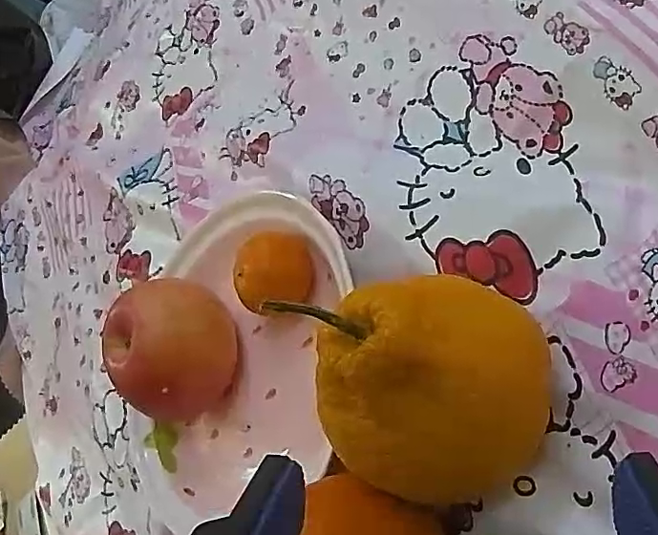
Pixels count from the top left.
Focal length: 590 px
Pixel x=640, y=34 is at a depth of 207 mm.
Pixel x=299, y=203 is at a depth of 312 mm.
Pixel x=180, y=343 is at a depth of 306 mm.
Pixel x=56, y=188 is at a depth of 601 mm.
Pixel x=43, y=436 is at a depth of 519 mm.
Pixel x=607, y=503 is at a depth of 179 mm.
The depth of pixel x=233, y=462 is 327 mm.
